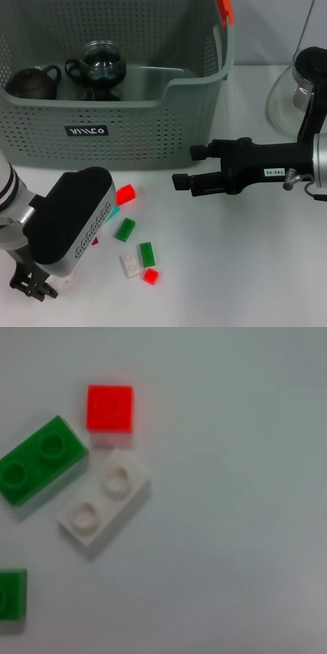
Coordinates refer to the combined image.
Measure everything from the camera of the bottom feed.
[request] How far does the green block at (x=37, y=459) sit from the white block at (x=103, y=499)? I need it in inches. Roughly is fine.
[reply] 1
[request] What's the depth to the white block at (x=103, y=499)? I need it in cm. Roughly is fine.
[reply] 19
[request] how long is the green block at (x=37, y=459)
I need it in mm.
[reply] 31
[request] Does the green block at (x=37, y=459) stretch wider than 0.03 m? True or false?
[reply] False
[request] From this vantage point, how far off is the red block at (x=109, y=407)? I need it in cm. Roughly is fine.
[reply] 20
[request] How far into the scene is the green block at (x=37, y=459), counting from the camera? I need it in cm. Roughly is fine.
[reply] 19
